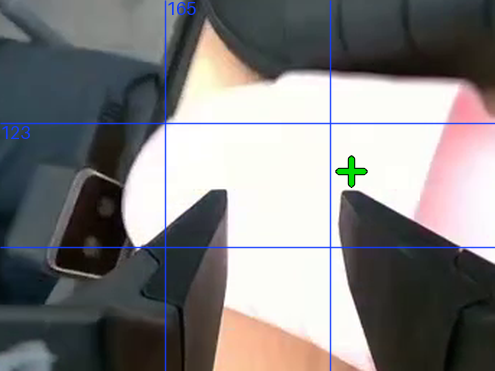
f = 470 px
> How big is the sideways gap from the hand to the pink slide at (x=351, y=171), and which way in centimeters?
right: 2.7
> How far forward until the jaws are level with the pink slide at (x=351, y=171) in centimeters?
4.5
